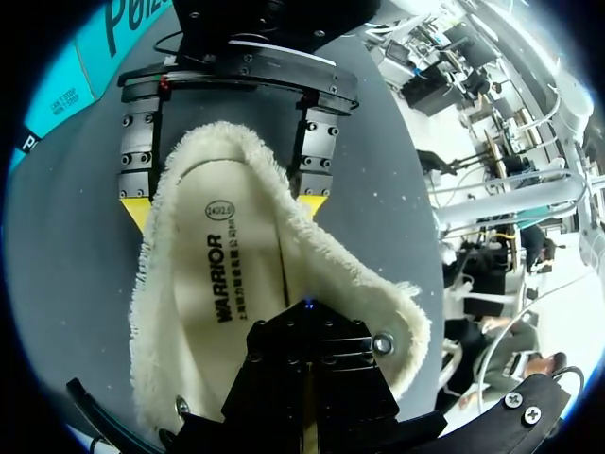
Under 3.6 centimeters from the camera, the point at (408, 304)?
No
I'd like to know the distance between the insole seen at (228, 274) and the point at (361, 219).
12.5 centimeters
How far into the scene is the insole seen at (228, 274), counting from the camera?
10.7 centimeters
Tell me if the point at (278, 244) is beyond 5 centimeters from the camera.
Yes
From the camera, how far is the point at (361, 219)?
17.9 centimeters
